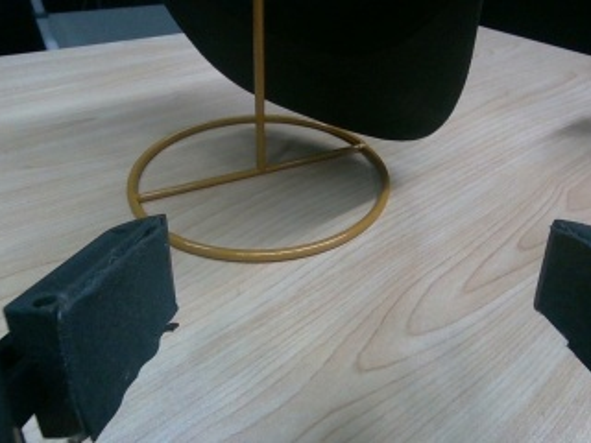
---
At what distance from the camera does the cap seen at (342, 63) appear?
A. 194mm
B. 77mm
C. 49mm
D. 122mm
A. 194mm
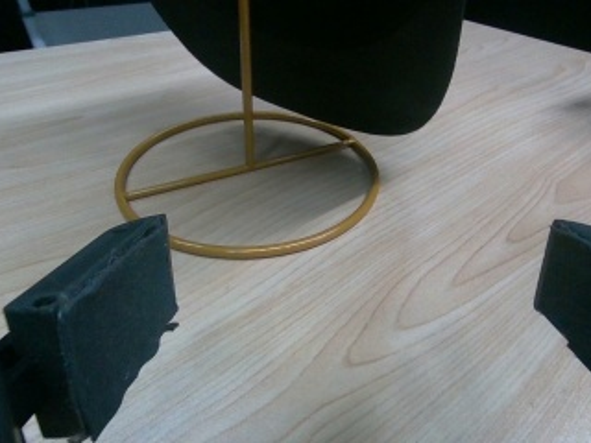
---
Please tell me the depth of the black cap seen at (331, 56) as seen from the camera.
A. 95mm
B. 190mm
B. 190mm
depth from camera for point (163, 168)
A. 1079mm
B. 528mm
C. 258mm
C. 258mm
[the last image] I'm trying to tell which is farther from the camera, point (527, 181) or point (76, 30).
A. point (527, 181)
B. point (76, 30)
B. point (76, 30)
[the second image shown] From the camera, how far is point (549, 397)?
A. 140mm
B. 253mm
A. 140mm
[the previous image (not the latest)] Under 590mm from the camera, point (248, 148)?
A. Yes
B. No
A. Yes
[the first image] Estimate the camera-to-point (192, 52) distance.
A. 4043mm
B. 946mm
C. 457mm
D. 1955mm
C. 457mm
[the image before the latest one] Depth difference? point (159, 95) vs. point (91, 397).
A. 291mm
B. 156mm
A. 291mm
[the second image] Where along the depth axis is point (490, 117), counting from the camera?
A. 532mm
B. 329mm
B. 329mm
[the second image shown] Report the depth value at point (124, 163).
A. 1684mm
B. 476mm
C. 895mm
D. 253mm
D. 253mm
